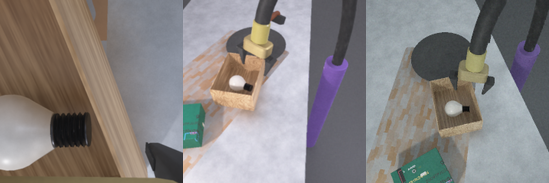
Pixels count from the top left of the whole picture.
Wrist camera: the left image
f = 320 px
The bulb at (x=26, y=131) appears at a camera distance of 22 cm.
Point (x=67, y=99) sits 26 cm from the camera.
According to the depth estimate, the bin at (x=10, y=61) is 25 cm from the camera.
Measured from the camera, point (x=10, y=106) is 22 cm away.
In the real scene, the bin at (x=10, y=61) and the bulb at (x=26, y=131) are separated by 6 cm, point to point.
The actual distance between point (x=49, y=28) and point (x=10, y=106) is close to 6 cm.
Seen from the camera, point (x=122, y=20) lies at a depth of 23 cm.
